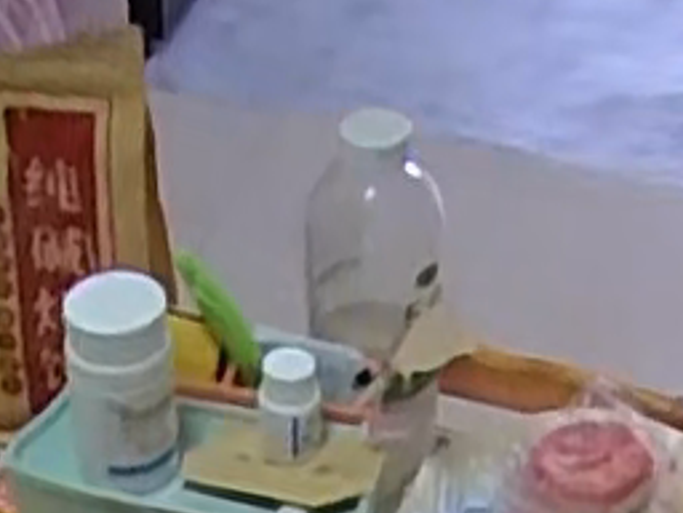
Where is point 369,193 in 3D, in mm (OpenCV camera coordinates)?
(16, -36, 922)

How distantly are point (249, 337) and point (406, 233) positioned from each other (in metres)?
0.12

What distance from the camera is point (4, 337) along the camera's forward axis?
986mm

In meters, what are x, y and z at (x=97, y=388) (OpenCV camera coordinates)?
(-0.122, 0.066, 0.810)

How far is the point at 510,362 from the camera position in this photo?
1005mm

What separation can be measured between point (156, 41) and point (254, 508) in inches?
54.68

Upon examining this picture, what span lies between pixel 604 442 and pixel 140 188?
296 mm

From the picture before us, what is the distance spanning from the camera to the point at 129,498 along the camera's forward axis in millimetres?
842

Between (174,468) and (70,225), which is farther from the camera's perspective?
(70,225)

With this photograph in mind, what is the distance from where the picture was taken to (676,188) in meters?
2.20

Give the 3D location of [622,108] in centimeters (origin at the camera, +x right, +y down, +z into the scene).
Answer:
(39.8, -20.9, 226.4)

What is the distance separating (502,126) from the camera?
2146mm

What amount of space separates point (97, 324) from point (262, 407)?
0.350 ft

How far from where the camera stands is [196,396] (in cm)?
89.6

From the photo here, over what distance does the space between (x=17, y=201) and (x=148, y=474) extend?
0.20 meters

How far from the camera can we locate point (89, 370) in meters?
0.81

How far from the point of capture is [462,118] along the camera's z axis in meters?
2.23

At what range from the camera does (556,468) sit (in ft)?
2.79

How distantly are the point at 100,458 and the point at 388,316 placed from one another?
23.9 centimetres
